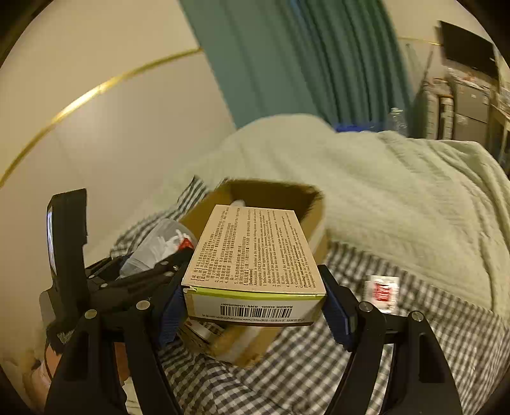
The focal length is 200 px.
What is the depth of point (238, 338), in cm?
17.3
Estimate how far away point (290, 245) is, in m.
0.118
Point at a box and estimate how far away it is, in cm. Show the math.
Pixel: (252, 271)
Edge pixels: (190, 261), (318, 271)
Span in the image = √((318 - 190)² + (271 - 261)²) = 128 px
Actual span ≈ 6.7 cm
Distance from the camera = focal length × actual span / span in the image = 200 × 6.7 / 128 = 10.5 cm
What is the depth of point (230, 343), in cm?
16.5
